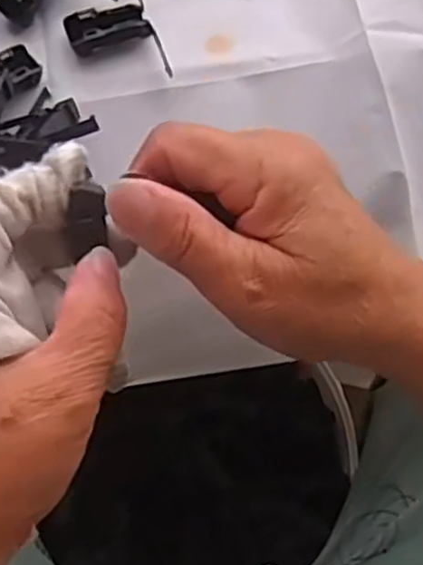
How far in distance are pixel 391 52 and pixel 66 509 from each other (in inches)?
14.00

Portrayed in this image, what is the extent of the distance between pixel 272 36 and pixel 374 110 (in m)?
0.078

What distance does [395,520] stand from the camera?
0.444m

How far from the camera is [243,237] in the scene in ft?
0.775

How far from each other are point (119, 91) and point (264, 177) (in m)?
0.213

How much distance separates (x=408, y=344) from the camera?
246mm

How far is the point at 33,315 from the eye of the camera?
24.8 cm

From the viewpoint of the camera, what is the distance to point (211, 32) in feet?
1.424

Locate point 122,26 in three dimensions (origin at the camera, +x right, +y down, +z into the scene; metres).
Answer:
(-0.050, -0.143, 0.418)

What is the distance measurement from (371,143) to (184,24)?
13.4cm

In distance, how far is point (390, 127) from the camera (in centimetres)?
39.6

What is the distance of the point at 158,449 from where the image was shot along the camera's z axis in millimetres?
503

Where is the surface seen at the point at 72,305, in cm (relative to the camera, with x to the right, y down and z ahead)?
(-4.5, 0.8, 23.5)

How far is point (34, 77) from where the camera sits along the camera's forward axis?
1.358 feet

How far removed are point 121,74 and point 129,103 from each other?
0.019 meters

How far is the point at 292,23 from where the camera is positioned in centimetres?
43.3

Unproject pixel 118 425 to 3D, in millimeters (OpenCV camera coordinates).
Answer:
(-65, 100, 501)
